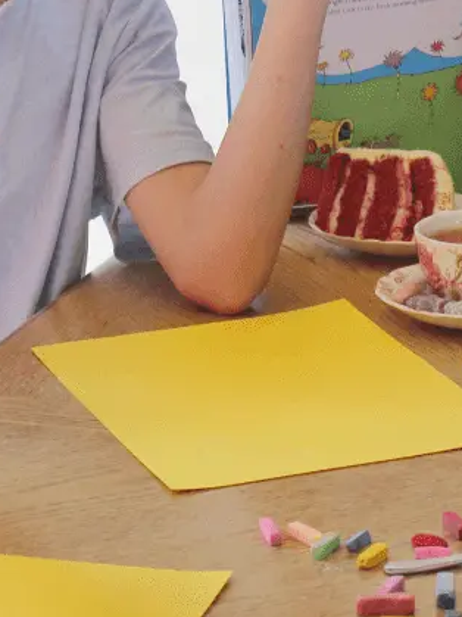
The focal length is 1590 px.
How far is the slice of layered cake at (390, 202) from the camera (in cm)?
128.4
